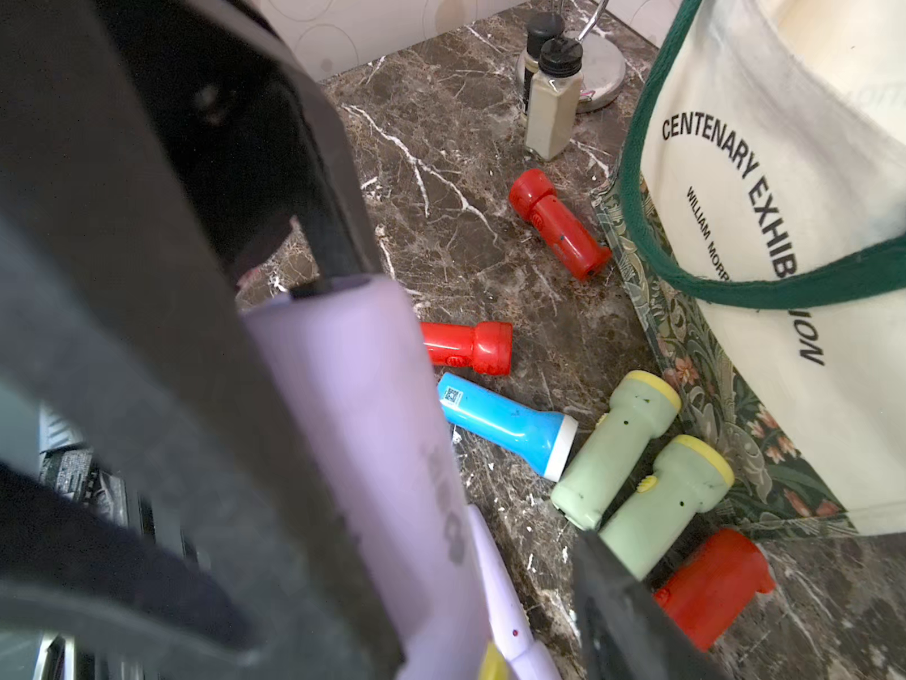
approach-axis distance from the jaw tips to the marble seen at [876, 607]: 10 cm
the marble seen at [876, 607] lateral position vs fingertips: right: 29 cm
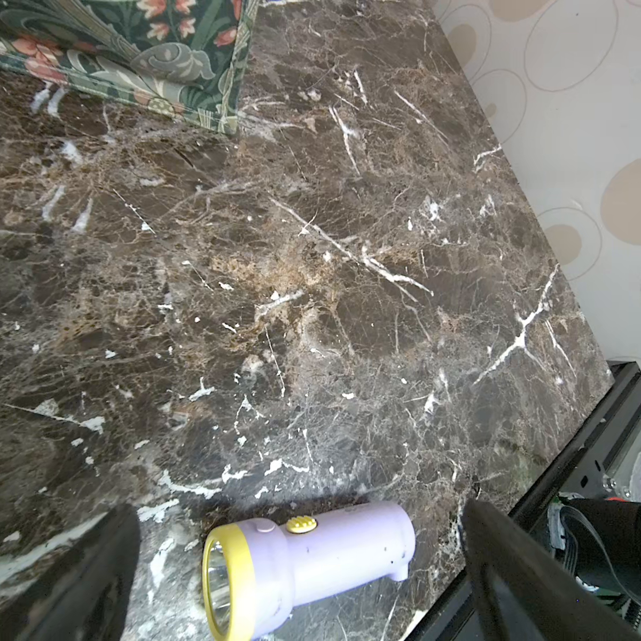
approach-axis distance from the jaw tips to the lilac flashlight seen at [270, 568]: 4 cm
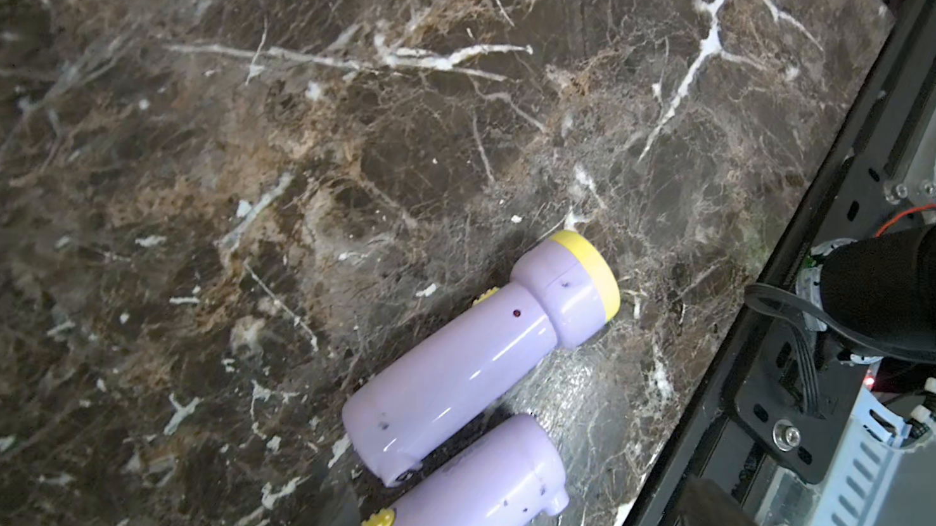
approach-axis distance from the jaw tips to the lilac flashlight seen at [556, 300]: 9 cm
